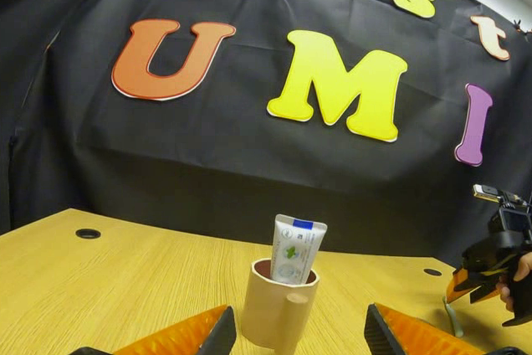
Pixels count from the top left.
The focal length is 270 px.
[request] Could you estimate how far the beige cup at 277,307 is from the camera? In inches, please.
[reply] The depth is 9.6 in.
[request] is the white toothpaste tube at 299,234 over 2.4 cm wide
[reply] Yes.
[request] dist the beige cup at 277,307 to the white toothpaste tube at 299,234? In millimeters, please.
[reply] It comes to 87 mm.
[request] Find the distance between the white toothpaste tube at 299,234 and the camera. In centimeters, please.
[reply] That's 24.0 cm.
